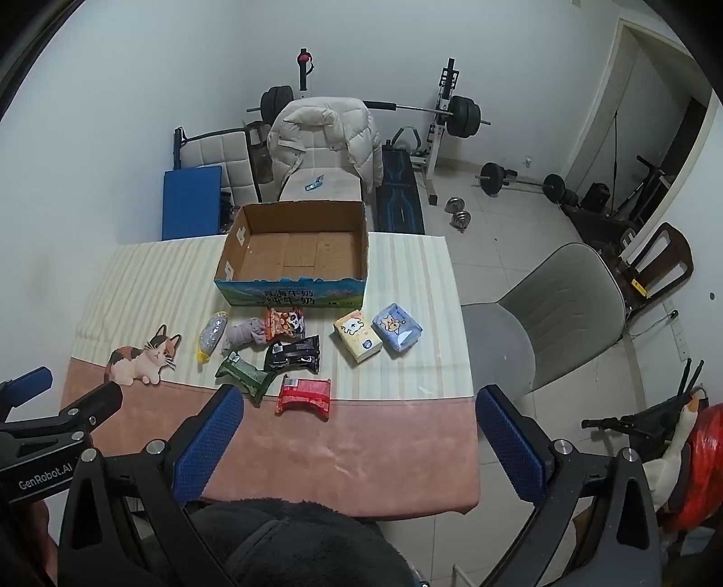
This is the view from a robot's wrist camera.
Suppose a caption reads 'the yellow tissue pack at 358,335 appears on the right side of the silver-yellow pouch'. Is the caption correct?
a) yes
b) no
a)
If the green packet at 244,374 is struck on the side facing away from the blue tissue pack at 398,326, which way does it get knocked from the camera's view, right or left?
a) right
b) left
a)
